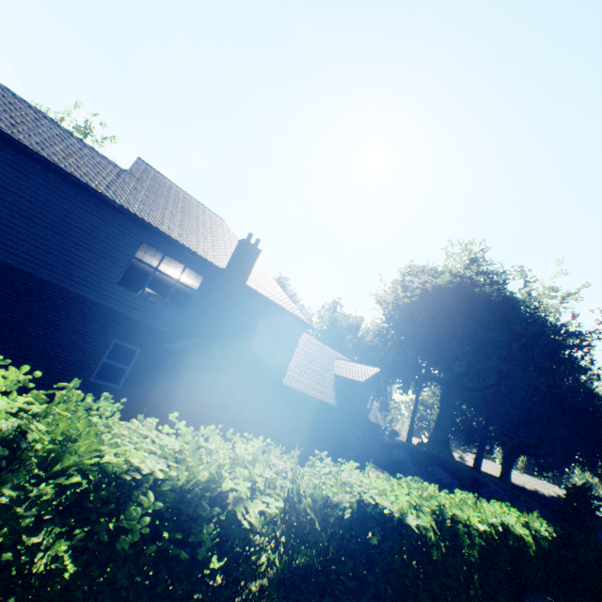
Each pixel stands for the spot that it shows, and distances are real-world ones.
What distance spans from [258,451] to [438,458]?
3116 centimetres

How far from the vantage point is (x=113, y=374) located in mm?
11266

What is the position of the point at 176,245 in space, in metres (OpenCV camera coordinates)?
(-5.03, -2.22, 12.16)

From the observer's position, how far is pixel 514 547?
9.99 metres

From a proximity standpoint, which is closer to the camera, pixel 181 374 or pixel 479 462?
pixel 181 374

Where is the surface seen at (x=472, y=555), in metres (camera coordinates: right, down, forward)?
(4.79, 7.09, 8.39)

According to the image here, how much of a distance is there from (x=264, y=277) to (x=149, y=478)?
1440cm

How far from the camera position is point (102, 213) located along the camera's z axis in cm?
1078

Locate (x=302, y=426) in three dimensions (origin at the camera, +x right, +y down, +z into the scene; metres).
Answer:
(0.08, 7.07, 16.95)

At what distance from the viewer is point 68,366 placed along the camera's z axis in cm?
1022

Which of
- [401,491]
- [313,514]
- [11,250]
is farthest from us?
[11,250]

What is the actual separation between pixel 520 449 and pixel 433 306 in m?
30.6

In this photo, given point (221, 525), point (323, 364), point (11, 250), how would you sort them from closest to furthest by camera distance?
1. point (221, 525)
2. point (11, 250)
3. point (323, 364)

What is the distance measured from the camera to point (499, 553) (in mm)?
9258

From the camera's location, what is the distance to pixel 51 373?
9.94 m

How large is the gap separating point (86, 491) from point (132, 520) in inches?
26.1

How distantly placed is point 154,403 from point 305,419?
29.0ft

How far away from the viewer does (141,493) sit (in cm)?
265

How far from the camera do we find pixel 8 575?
2207mm

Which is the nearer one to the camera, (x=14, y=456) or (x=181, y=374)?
(x=14, y=456)

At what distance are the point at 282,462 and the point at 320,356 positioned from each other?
55.2 feet

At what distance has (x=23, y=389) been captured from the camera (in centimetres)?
951

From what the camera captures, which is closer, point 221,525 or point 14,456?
point 14,456
